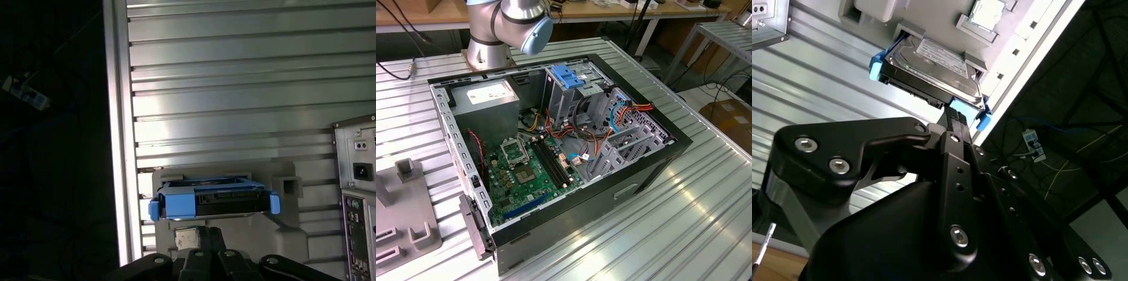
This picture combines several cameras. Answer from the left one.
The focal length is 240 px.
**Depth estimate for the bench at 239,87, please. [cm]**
38.3 centimeters

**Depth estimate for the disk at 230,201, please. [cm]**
21.8 centimeters

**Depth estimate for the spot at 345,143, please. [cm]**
36.2 centimeters

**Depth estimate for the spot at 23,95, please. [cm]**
120.0 centimeters

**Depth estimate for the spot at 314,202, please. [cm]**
37.2 centimeters

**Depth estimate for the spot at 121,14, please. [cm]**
38.8 centimeters

